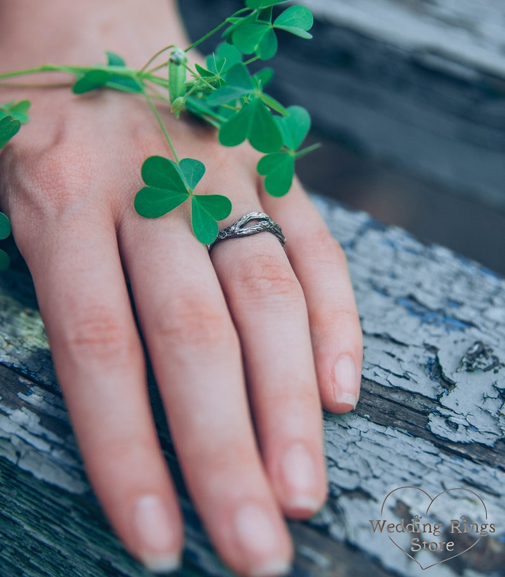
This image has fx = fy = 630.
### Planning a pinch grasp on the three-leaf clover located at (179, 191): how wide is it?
Somewhere near 2.2 centimeters.

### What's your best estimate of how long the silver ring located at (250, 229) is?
Somewhere around 1.9 centimeters.

